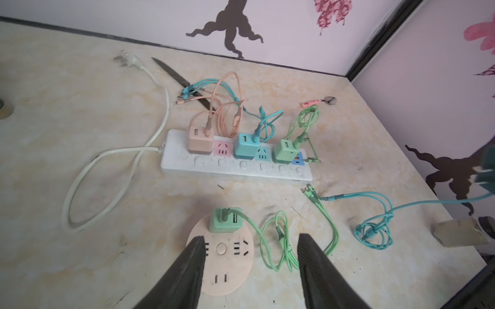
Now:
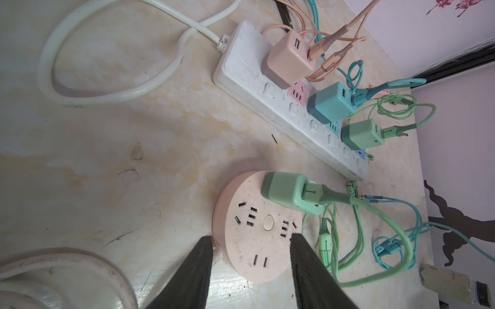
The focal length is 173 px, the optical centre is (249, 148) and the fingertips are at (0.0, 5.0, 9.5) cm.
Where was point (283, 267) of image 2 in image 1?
[244, 277]
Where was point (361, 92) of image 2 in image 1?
[253, 134]
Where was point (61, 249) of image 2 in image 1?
out of view
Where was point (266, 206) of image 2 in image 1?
[216, 238]
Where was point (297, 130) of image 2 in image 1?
[231, 174]
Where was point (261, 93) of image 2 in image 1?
[192, 166]
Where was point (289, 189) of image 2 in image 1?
[213, 220]
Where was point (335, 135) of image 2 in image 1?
[266, 161]
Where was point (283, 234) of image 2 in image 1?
[236, 253]
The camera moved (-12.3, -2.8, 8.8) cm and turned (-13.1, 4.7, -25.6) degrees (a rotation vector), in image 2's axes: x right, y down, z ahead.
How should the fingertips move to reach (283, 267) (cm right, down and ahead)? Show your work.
Match in image 1: (244, 277)
Lens distortion: small
Corrected for the turn = (244, 277) rotated by (13.1, -4.7, 25.6) degrees = (190, 211)
Disparity in x = 190 - 283 = -93 px
Pixels from centre = 190 - 249 = -59 px
Depth = (focal length * move right - pixels from centre * move ahead) / disparity = (173 * (-12.3) - (-59) * 8.8) / (-93) = (-2127.9 - (-519.2)) / (-93) = -1608.7 / (-93) = 17.3 cm
Right of the camera ≈ 3.5 cm
Down from the camera ≈ 11.2 cm
Offset = (right, down, depth) - fingertips = (3.5, 11.2, 17.3) - (0.0, 5.0, 9.5) = (3.5, 6.2, 7.8) cm
Would the fingertips close on that exact spot? no
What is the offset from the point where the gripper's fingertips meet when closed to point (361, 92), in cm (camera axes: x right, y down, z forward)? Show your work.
Match in image 1: (253, 134)
Lens distortion: small
Corrected for the turn = (253, 134) rotated by (13.1, -4.7, 25.6) degrees = (254, 94)
Disparity in x = 254 - 361 = -107 px
Pixels from centre = 254 - 249 = 5 px
Depth = (focal length * move right - pixels from centre * move ahead) / disparity = (173 * (-12.3) - 5 * 8.8) / (-107) = (-2127.9 - 44) / (-107) = -2171.9 / (-107) = 20.3 cm
Right of the camera ≈ 13.1 cm
Down from the camera ≈ -6.1 cm
Offset = (right, down, depth) - fingertips = (13.1, -6.1, 20.3) - (0.0, 5.0, 9.5) = (13.1, -11.1, 10.8) cm
Would the fingertips close on that exact spot? no
